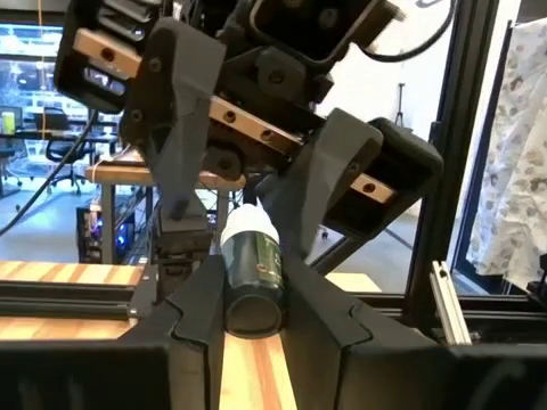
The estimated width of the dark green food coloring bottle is 1.4 centimeters.
